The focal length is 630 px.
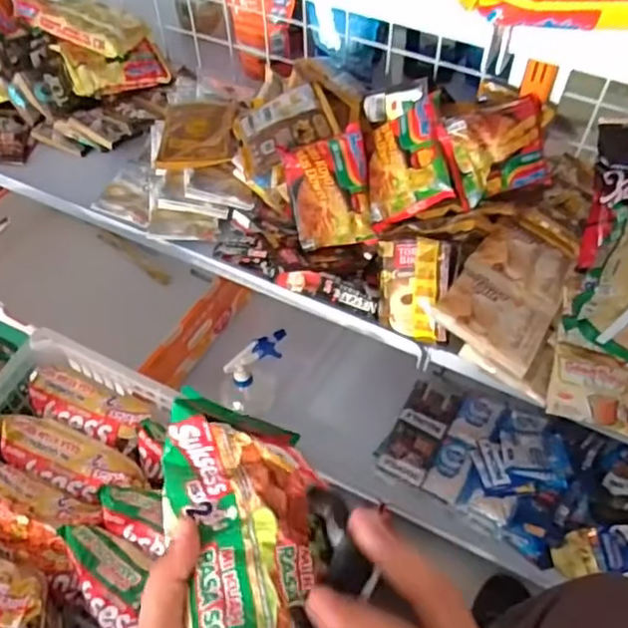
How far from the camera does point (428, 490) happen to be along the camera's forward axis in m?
1.003

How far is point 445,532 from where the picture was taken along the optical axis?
3.218 feet

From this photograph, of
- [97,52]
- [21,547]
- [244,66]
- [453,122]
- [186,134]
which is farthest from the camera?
[244,66]

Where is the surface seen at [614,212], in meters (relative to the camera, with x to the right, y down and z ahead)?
(0.327, -0.110, 0.688)

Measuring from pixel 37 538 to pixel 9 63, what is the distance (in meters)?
0.699

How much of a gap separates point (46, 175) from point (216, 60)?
1.043 feet

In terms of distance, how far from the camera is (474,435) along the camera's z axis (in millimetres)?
1032

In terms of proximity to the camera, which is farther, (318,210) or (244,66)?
(244,66)

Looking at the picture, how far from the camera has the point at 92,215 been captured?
85.6 centimetres

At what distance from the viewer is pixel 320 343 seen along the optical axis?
3.720 feet

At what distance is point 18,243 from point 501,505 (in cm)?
102.6

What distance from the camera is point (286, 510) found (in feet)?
1.025

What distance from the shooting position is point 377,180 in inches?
28.55

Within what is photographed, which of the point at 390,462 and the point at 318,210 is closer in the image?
the point at 318,210

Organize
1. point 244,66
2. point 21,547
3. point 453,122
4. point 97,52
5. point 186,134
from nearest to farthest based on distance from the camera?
1. point 21,547
2. point 453,122
3. point 186,134
4. point 97,52
5. point 244,66

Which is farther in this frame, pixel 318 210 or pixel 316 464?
pixel 316 464

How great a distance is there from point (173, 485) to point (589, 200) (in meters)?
0.617

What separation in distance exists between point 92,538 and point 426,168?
19.99 inches

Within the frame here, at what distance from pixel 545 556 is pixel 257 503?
0.774m

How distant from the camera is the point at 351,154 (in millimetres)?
729

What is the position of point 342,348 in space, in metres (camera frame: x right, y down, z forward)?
(0.051, 0.061, 1.127)

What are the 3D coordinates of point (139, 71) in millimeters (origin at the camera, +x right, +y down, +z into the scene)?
(-261, -362, 942)

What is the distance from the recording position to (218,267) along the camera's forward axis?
81.0cm
